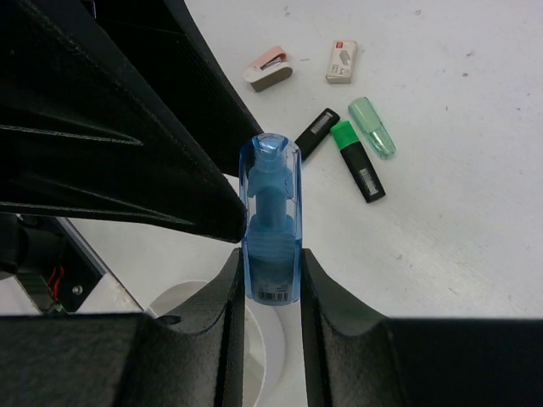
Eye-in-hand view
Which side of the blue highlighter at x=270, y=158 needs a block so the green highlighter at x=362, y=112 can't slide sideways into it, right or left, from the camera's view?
Right
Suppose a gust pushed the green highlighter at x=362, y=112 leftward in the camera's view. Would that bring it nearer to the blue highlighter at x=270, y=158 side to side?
Yes
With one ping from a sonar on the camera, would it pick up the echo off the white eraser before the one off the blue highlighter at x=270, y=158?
No
